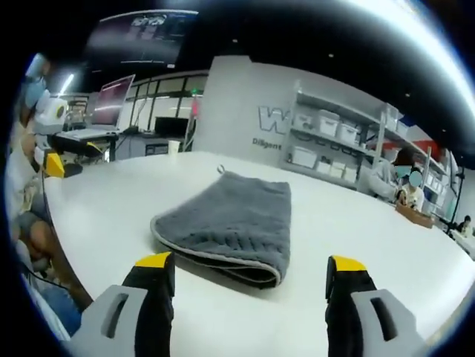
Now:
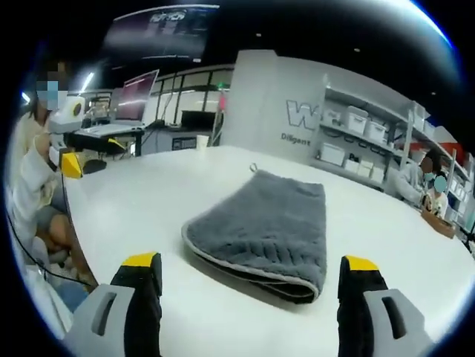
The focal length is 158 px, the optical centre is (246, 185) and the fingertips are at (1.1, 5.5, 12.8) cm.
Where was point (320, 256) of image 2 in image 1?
[282, 245]
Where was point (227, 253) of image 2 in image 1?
[191, 242]
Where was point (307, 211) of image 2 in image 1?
[272, 207]
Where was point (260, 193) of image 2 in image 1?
[227, 191]
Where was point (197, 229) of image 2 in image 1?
[164, 222]
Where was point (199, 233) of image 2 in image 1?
[165, 225]
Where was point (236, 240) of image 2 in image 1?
[199, 231]
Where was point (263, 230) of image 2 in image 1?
[227, 223]
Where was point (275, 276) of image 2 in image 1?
[236, 260]
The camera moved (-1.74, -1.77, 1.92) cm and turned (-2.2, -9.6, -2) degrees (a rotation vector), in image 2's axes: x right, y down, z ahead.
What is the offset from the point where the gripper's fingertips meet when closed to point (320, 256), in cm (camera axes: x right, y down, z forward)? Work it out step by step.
Match in image 1: (282, 245)
Lens distortion: too large to triangulate
Estimated depth ≈ 17.8 cm
Right of the camera ≈ 9.8 cm
Down from the camera ≈ 9.5 cm
From the fingertips = (right, down, depth) − fingertips = (9.8, 9.5, 17.8) − (1.1, 5.5, 12.8) = (8.7, 4.0, 5.0) cm
Between the fingers? no
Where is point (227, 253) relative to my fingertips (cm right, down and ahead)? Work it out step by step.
Match in image 1: (191, 242)
Lens distortion: small
With the camera's turn undone = (191, 242) rotated by (2.2, 9.6, 2) degrees = (218, 232)
Parallax in y = 232 − 253 = -21 px
Pixels from centre = 232 − 185 = 47 px
Depth = (focal length × move down − pixels from centre × move ahead) ÷ parallax = (158 × (-1.77) − 47 × 1.92) ÷ (-21) = (-279.66 − 90.24) ÷ (-21) = -369.9 ÷ (-21) = 17.6 cm
Right of the camera ≈ -2.3 cm
Down from the camera ≈ 8.1 cm
From the fingertips = (right, down, depth) − fingertips = (-2.3, 8.1, 17.6) − (1.1, 5.5, 12.8) = (-3.4, 2.6, 4.8) cm
Between the fingers? no
